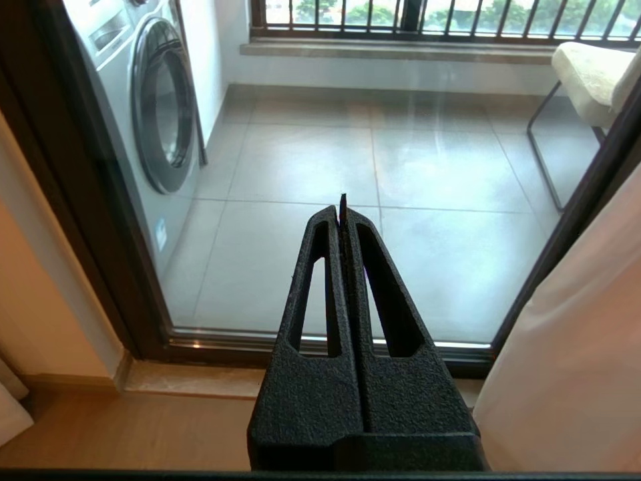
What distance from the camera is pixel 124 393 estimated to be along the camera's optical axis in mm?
1126

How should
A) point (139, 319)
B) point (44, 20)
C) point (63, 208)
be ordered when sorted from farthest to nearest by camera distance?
point (139, 319)
point (63, 208)
point (44, 20)

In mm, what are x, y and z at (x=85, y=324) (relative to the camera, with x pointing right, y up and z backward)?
(-502, -179, -897)

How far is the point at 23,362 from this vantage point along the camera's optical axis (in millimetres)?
1004

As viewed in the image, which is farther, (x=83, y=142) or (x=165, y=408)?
(x=165, y=408)

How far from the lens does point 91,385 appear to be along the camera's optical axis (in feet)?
3.544

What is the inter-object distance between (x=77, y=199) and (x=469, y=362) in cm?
100.4

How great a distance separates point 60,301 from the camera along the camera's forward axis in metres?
0.816

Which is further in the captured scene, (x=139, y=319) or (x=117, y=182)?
(x=139, y=319)

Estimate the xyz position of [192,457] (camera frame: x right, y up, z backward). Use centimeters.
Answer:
(-31.5, -53.5, -103.7)

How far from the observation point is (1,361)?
97.2 centimetres

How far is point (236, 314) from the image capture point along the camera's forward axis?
1.173 m

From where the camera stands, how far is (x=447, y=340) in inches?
45.23

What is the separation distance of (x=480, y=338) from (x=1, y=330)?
113.8 cm

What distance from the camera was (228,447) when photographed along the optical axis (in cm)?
105.6

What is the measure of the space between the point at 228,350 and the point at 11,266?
569mm

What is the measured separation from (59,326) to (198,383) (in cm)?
40.8

